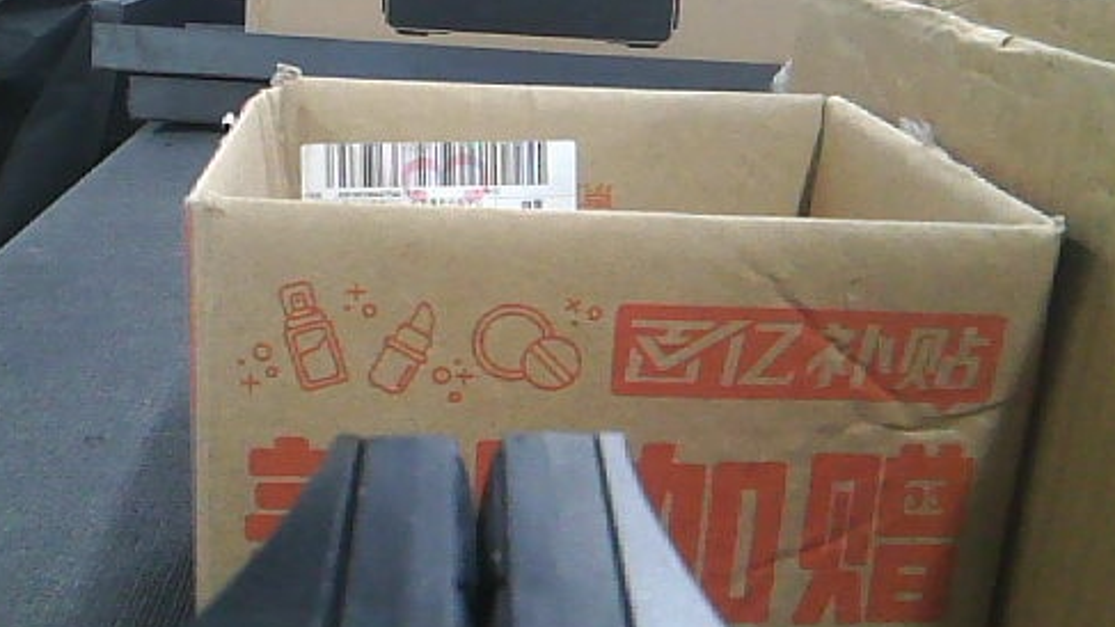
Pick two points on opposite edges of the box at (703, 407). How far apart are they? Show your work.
Actual size ≈ 20.2 cm
Opposite edges: (193, 306), (1013, 469)
Size in pixels = √((1013 - 193)² + (469 - 306)²) = 836 px
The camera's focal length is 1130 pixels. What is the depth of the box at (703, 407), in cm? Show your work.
Depth = focal length · actual size / size in pixels = 1130 · 20.2 / 836 = 27.3 cm
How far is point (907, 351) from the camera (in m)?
0.268
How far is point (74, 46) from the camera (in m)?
0.964
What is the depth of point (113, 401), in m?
0.476
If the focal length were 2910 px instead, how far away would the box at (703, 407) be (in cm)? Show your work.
Depth = focal length · actual size / size in pixels = 2910 · 20.2 / 836 = 70.3 cm
